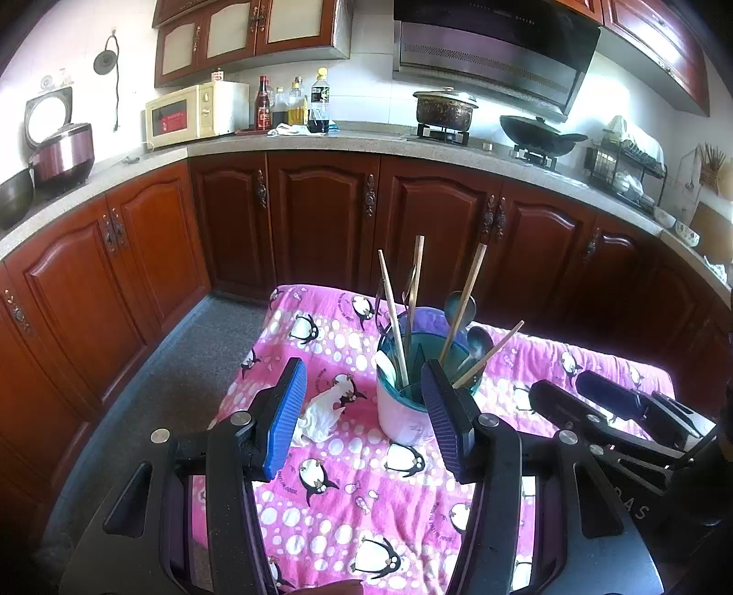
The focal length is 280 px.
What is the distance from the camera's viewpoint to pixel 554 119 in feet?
3.114

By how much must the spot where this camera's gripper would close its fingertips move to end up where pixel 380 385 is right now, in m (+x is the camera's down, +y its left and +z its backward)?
(0.055, -0.019, -0.155)

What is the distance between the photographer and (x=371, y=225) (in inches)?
37.67

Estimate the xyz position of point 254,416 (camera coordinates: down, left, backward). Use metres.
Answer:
(0.038, 0.035, -0.082)

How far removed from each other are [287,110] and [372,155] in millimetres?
558

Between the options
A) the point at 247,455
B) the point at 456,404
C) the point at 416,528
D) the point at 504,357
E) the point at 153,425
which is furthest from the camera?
the point at 153,425

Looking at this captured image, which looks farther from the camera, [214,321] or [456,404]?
[214,321]

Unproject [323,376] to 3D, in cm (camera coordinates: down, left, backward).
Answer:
(11.4, 5.7, -40.1)

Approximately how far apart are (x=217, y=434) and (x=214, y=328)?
129.6cm

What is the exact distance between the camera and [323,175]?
2.885 feet

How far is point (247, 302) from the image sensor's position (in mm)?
1328

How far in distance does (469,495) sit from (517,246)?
854 millimetres

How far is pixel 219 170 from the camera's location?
92.1cm

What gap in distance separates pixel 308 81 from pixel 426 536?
5.458 ft

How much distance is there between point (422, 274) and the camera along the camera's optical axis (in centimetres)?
103.1

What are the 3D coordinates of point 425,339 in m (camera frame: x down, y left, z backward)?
(0.050, -0.079, -0.345)

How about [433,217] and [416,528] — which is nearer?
[416,528]

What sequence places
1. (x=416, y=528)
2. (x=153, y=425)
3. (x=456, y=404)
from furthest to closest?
(x=153, y=425) → (x=416, y=528) → (x=456, y=404)

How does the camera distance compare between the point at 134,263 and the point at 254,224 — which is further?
the point at 254,224

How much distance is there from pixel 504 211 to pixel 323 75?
842mm

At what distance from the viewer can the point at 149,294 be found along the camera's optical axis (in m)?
0.880

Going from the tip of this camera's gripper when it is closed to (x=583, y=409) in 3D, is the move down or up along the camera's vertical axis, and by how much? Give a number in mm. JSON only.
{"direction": "down", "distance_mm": 18}

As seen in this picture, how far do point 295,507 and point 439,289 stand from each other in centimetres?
92.7

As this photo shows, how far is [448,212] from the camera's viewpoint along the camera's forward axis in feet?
2.864

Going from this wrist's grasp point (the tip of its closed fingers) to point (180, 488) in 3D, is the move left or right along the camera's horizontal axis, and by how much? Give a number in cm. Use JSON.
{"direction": "left", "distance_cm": 5.1}

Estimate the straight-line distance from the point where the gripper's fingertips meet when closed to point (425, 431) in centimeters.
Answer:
20.8

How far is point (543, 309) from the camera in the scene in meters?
0.991
